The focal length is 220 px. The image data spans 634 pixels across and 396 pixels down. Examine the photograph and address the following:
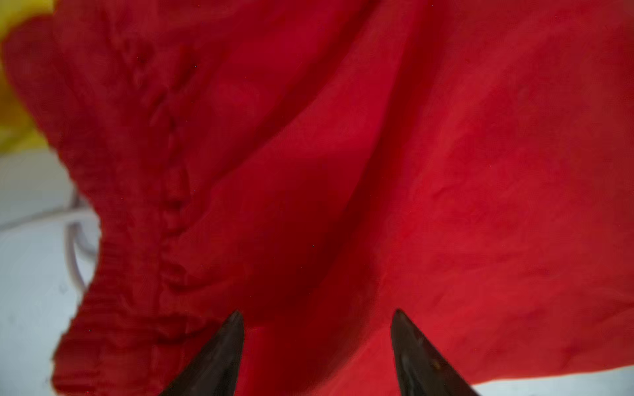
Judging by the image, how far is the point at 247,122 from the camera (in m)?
0.10

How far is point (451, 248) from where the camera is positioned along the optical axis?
12.1 centimetres

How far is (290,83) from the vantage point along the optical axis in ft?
0.35

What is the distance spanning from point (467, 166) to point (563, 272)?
0.09 metres

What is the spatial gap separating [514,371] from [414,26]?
7.49 inches

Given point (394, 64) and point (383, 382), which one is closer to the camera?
point (394, 64)

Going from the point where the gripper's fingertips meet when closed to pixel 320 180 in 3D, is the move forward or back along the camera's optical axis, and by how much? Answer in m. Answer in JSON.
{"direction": "forward", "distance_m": 0.020}

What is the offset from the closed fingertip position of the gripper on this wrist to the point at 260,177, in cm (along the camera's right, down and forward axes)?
(-2.6, -5.8, 1.5)

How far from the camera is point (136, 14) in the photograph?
0.09 m

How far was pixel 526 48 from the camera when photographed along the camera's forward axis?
0.340 ft

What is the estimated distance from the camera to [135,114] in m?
0.09

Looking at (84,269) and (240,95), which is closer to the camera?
(240,95)

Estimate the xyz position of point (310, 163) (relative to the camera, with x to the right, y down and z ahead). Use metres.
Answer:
(-0.002, -0.014, 0.112)

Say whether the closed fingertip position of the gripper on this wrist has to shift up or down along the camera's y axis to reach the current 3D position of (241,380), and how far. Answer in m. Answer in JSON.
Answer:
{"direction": "down", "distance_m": 0.035}

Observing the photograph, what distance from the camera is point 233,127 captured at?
4.11 inches

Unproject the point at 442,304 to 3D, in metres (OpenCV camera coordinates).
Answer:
(0.072, 0.059, 0.126)

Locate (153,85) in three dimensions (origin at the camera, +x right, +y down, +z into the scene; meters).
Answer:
(-0.069, -0.043, 0.094)

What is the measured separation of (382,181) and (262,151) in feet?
0.20

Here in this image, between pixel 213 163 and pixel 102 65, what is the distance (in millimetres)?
51

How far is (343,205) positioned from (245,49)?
0.08 meters

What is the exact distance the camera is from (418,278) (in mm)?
122

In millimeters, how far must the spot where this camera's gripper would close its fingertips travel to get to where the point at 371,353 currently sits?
58

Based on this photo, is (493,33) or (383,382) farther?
(383,382)

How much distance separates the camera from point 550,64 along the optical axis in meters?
0.11

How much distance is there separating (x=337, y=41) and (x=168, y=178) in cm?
9.8
